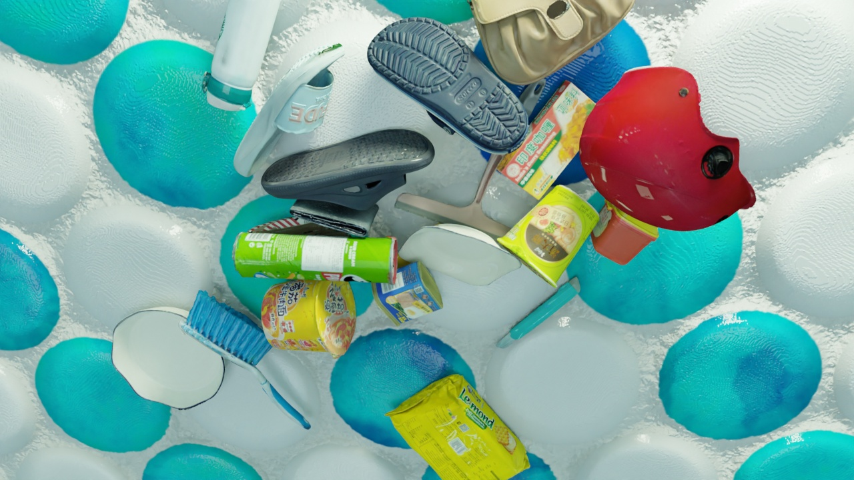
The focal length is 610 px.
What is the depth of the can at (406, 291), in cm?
97.9
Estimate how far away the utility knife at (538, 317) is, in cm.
101.4
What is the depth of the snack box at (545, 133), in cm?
87.4
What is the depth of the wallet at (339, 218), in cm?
92.7
